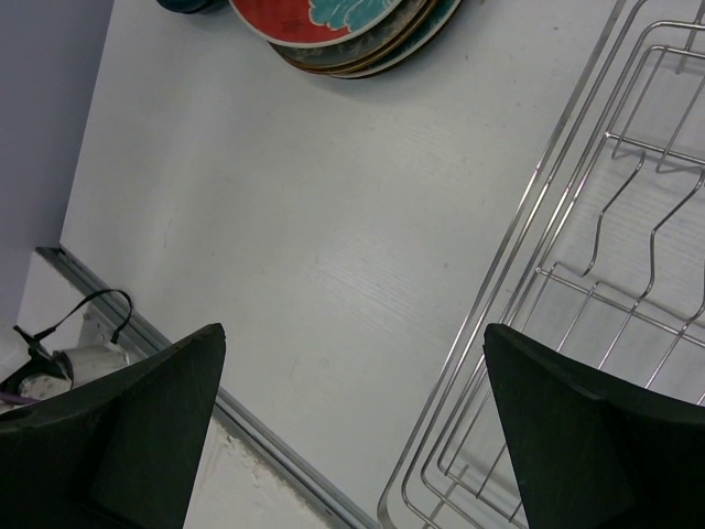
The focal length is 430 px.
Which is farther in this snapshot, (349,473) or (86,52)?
(86,52)

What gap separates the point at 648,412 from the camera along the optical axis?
71 millimetres

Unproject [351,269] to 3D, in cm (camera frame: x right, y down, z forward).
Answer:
(-0.6, 0.2, 44.2)

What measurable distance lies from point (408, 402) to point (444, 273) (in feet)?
0.424

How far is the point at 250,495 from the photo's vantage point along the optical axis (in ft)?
1.688

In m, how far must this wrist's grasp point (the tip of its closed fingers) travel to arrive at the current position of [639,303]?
0.270

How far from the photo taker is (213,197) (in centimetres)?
54.2

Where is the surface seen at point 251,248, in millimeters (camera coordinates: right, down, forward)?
(-125, -22, 511)

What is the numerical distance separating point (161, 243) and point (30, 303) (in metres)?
0.382

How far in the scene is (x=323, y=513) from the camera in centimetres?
46.3

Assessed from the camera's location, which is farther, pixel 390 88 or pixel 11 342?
pixel 11 342

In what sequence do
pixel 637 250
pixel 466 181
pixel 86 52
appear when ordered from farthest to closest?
1. pixel 86 52
2. pixel 466 181
3. pixel 637 250

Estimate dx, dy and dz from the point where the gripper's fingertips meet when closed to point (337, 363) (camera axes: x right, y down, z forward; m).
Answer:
(-0.019, 0.077, 0.305)

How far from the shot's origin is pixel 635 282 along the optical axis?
0.319 m

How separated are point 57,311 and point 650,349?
0.834 m

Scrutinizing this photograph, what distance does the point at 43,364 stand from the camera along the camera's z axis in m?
0.518

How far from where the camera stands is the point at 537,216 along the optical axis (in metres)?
0.353

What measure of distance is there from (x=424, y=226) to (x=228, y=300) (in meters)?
0.268

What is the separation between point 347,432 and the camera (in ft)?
1.474

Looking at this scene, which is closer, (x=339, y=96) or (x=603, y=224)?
(x=603, y=224)

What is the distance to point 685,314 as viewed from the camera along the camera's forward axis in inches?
11.97

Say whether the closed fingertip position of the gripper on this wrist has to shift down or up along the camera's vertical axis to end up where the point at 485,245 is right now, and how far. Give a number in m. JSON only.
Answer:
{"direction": "up", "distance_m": 0.043}

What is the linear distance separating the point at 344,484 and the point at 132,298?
16.04 inches

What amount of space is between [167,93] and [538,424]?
627mm

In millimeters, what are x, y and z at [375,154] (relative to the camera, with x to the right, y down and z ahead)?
(17, -111, 426)

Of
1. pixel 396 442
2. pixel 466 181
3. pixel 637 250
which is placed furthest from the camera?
pixel 396 442

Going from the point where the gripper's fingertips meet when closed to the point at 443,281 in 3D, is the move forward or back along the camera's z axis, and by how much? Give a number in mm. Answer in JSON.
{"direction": "forward", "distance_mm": 245}
